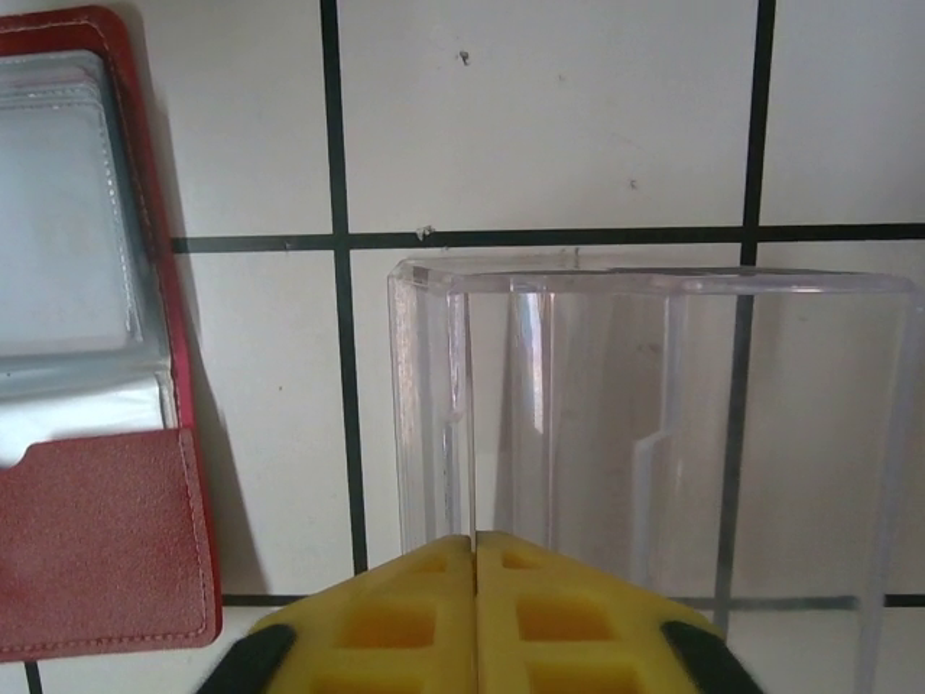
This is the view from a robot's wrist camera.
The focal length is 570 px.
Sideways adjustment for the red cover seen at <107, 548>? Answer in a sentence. Measured sideways from the fingers, the position of the red cover seen at <107, 548> is 9.8 centimetres left.
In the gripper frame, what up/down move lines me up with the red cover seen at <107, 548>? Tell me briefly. Shift 4.3 centimetres down.
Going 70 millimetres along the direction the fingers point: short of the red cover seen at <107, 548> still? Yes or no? no
